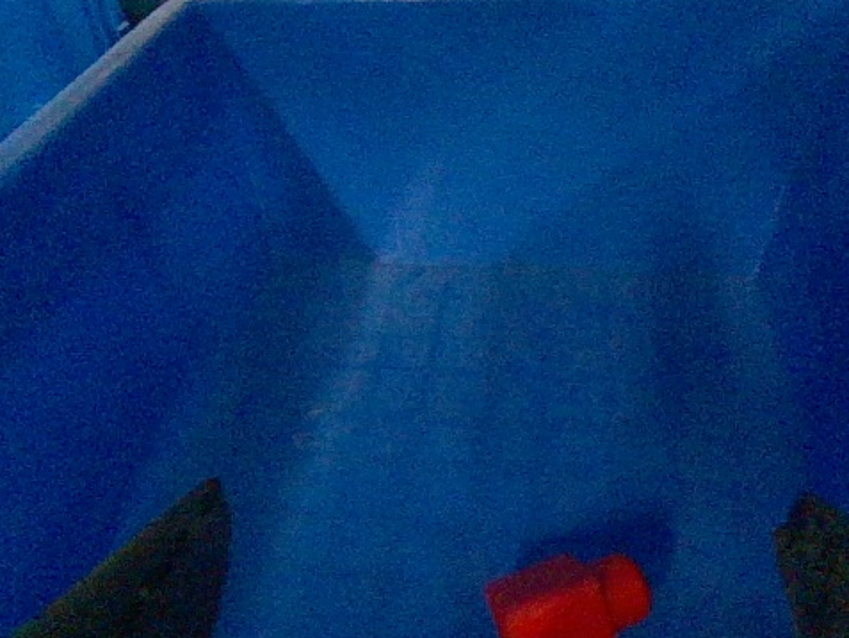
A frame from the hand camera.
Along the direction of approach, how far does the red block lie ahead of the tips? Reply in plain English.
That'd be 9.6cm.

Sideways distance, fingertips to the red block? Reply in plain English.
Approximately 3.5cm right.

